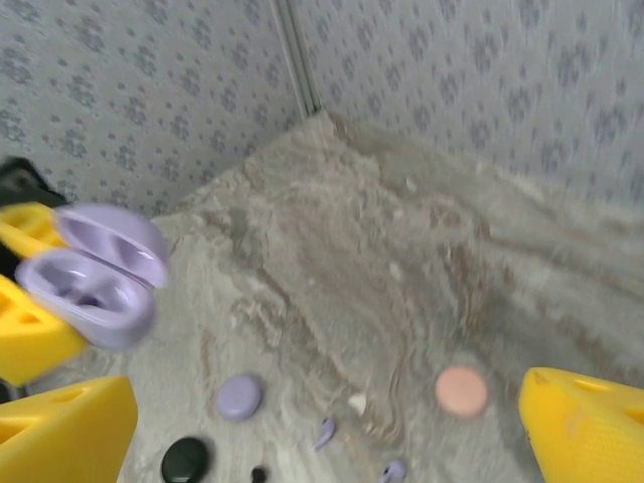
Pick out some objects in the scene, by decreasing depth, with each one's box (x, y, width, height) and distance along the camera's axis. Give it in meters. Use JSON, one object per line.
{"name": "purple round disc", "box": [216, 374, 46, 48], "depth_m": 0.426}
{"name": "purple earbud", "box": [314, 417, 22, 34], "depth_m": 0.396}
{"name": "pink round disc", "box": [436, 366, 52, 52], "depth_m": 0.376}

